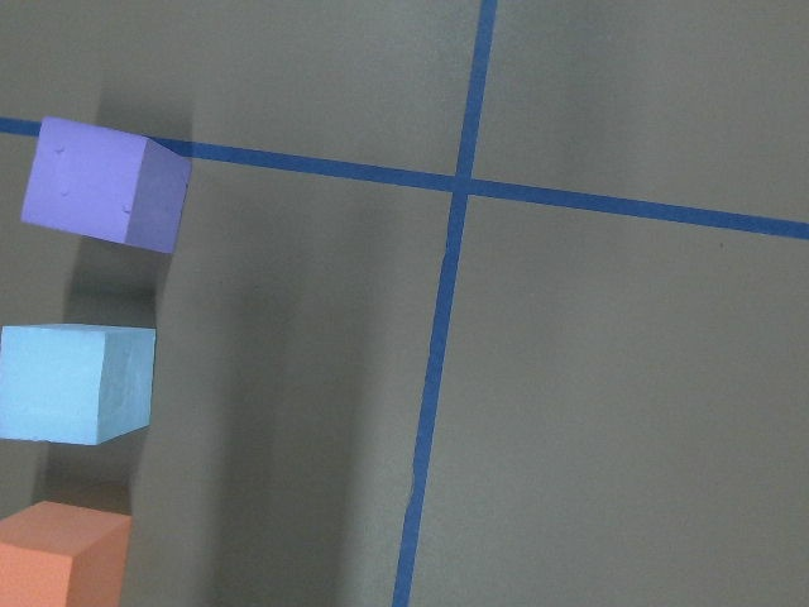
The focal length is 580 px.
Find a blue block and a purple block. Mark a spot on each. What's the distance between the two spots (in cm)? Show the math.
Blue block: pixel (73, 380), depth ≈ 31.4 cm
Purple block: pixel (105, 183), depth ≈ 31.8 cm
Difference across the image ≈ 10.8 cm
Depth difference = 31.8 − 31.4 = 0.4 cm
Straight-line distance = √(difference across the image² + depth difference²) = √(10.8² + 0.4²) = 10.8 cm
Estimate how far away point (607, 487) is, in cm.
36.1
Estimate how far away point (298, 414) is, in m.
0.37
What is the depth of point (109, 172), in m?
0.32
